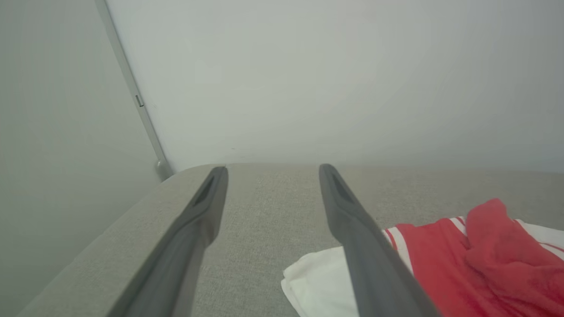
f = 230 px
**Question:** Depth to pixel (41, 90), please. I need it in m.
**Answer:** 0.470

**Question:** Given pixel (118, 287) and pixel (264, 61), return the one farther from the camera.
**Answer:** pixel (264, 61)

**Question:** How much distance separates the camera from pixel (161, 58)? I need it in m.
**Answer:** 0.637

